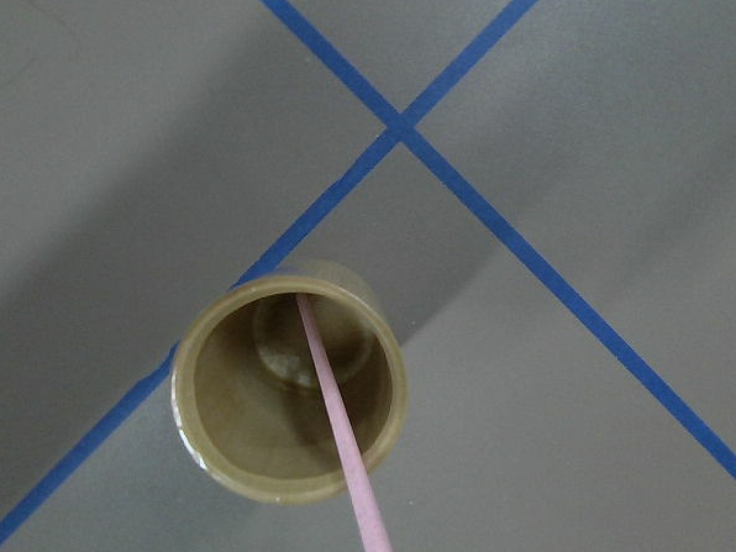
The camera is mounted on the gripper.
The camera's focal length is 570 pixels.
Would you say the surface at (x=169, y=345) lies more than 20cm from where the camera is?
Yep.
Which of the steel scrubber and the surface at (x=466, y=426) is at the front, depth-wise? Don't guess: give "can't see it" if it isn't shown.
can't see it
What's the depth of the tan cup in this frame? Don't guess: give "can't see it" if it isn't shown.
20.8cm.
What's the difference between how far the surface at (x=126, y=262) is and how far the surface at (x=385, y=408) is from the camera?
10.7cm.
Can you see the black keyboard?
Nope.
